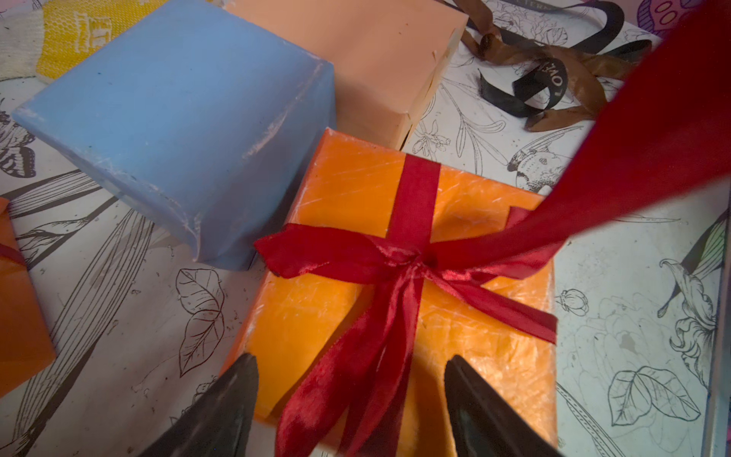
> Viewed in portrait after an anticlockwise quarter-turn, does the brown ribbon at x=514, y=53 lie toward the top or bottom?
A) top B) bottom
A
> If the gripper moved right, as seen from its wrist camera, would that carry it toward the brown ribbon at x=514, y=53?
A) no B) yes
B
